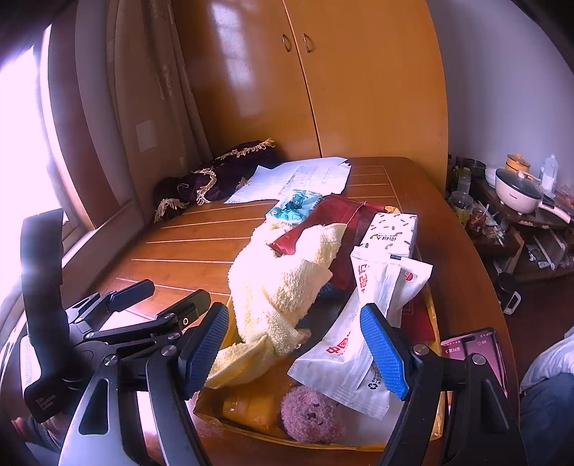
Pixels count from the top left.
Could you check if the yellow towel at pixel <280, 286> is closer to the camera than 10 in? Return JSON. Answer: {"result": true}
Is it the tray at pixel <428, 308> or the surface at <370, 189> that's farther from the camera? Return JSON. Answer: {"result": "surface at <370, 189>"}
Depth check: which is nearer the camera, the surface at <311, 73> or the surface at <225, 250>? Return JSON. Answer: {"result": "surface at <225, 250>"}
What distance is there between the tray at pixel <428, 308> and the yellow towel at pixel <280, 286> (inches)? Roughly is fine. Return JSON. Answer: {"result_in": 5}
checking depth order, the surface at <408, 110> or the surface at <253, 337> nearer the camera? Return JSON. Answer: {"result": "surface at <253, 337>"}
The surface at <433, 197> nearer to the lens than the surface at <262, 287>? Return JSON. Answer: {"result": false}
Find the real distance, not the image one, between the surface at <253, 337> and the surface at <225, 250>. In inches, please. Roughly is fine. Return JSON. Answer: {"result_in": 9}
